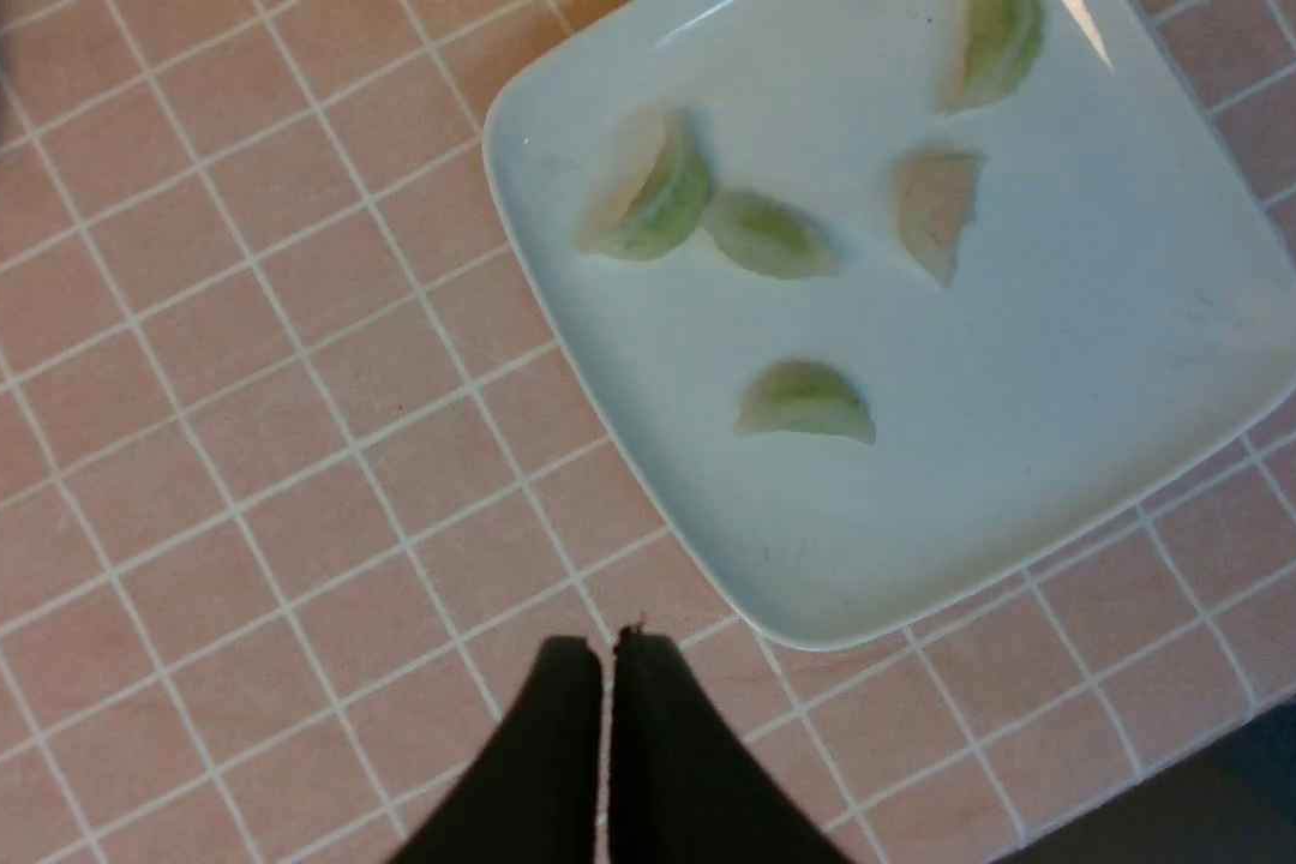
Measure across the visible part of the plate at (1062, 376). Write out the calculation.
Physical size ≈ 23.7 cm
Edges: (602, 417), (1175, 80)
Size in pixels = √((1175 − 602)² + (417 − 80)²) = 665 px
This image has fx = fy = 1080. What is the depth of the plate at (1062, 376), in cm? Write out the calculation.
Depth = focal length × physical size ÷ size in pixels = 1080 × 23.7 ÷ 665 = 38.5 cm
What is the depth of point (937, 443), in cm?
38.8
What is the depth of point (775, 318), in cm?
39.0
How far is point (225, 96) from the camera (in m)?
0.398
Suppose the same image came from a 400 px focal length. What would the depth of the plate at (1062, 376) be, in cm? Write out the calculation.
Depth = focal length × physical size ÷ size in pixels = 400 × 23.7 ÷ 665 = 14.3 cm
